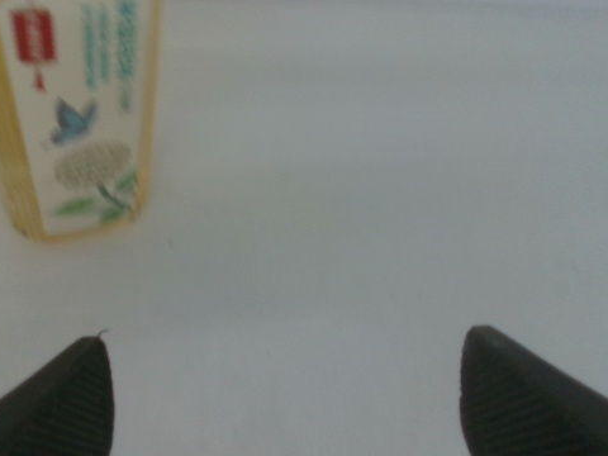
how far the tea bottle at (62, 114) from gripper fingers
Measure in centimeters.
11.8cm
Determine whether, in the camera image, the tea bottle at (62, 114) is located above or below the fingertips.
above
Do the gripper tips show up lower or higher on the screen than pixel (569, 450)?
higher
